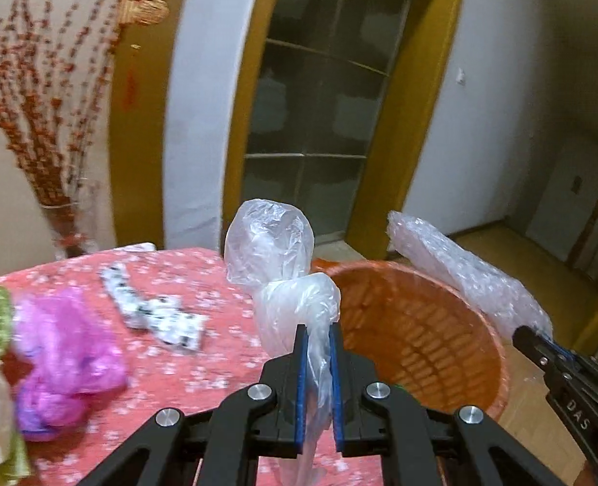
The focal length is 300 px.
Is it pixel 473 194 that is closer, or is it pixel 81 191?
pixel 81 191

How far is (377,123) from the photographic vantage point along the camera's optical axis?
1554 millimetres

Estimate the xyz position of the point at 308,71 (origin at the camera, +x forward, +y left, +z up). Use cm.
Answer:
(117.8, -2.9, 76.5)

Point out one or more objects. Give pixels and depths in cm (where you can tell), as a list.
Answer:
- orange basket (423,331): 44.1 cm
- purple bag (63,364)
- pink flowered tablecloth (204,364): 25.1 cm
- knotted clear plastic bag (280,262)
- black-and-white wrapper (156,316): 26.7 cm

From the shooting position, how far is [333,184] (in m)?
1.647

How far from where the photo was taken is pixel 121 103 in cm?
61.2

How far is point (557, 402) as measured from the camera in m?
0.097

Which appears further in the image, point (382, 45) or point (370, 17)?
point (382, 45)

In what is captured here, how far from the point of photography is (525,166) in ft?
8.903

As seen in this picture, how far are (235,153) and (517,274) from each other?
2528mm

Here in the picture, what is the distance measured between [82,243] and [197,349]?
15.20 inches

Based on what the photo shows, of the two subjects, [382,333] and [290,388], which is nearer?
[290,388]

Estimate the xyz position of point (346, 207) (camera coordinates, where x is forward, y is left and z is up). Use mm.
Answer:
(1802, -284, 218)

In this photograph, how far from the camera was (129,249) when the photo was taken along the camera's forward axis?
2.345 ft

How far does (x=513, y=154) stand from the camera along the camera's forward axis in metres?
2.338

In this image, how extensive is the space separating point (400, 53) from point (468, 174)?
1.085 meters

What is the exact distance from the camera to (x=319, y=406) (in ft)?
0.331

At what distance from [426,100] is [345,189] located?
2.301ft
